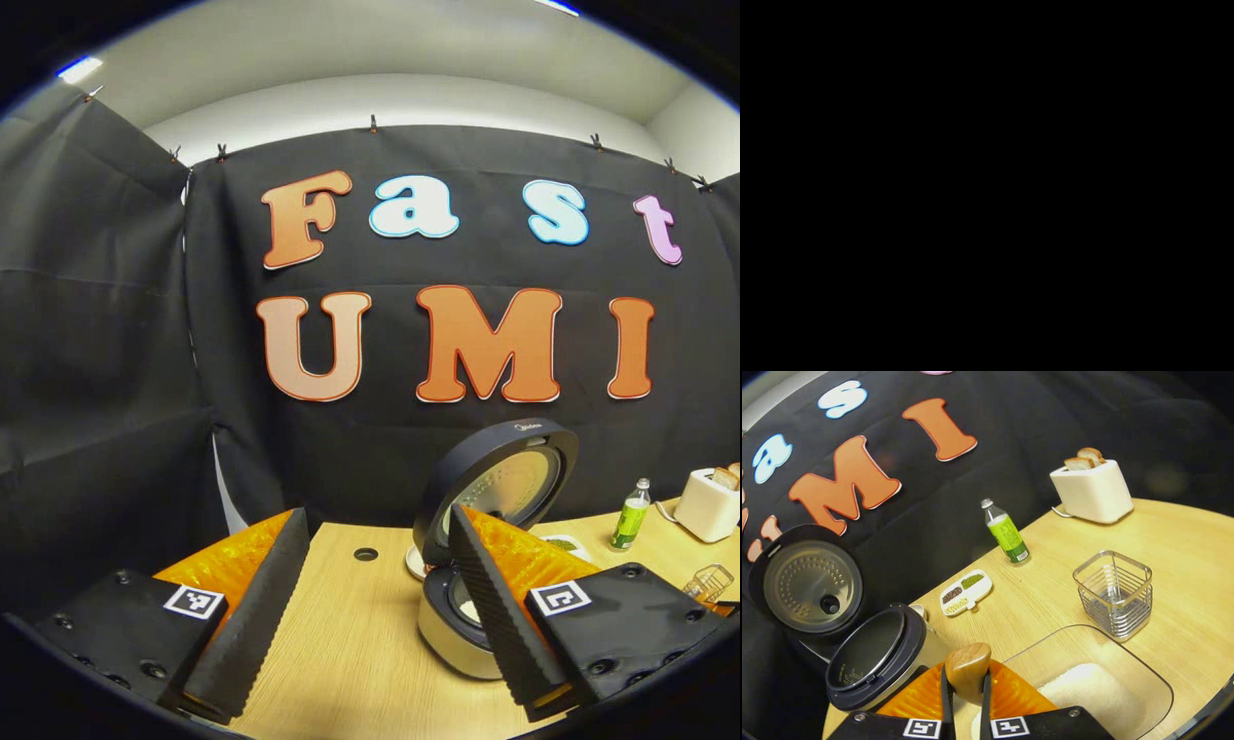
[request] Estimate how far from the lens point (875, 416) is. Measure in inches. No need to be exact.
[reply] approximately 21 inches
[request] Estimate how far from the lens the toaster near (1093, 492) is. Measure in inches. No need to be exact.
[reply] approximately 18 inches
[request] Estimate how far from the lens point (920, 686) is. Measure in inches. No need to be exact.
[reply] approximately 3 inches
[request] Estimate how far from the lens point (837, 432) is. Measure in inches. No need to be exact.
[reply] approximately 20 inches
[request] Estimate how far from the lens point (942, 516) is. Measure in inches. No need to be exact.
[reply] approximately 29 inches
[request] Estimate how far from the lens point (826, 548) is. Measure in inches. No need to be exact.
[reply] approximately 12 inches
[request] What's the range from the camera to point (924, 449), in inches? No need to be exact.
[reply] approximately 25 inches
